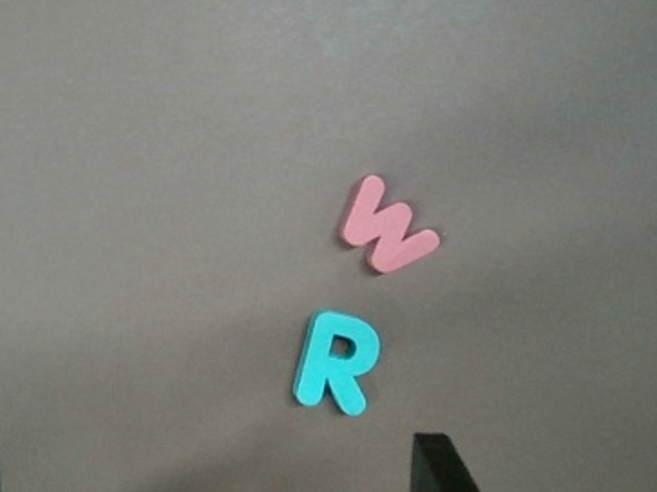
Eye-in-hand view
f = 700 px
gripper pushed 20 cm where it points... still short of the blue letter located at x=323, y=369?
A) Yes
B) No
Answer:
B) No
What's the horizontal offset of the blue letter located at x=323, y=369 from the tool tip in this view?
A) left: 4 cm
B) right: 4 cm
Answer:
B) right: 4 cm
